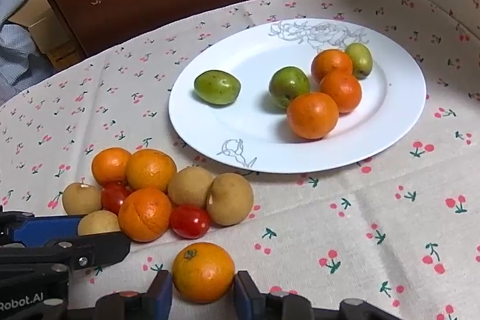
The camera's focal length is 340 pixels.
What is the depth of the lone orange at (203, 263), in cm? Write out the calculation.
True span ≈ 2.7 cm
Opposite edges: (203, 242), (203, 304)
Span in the image = 304 − 242 = 62 px
Depth = focal length × true span ÷ span in the image = 340 × 2.7 ÷ 62 = 14.8 cm
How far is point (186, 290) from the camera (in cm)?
14.3
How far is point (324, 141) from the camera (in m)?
0.202
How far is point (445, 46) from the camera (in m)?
0.221
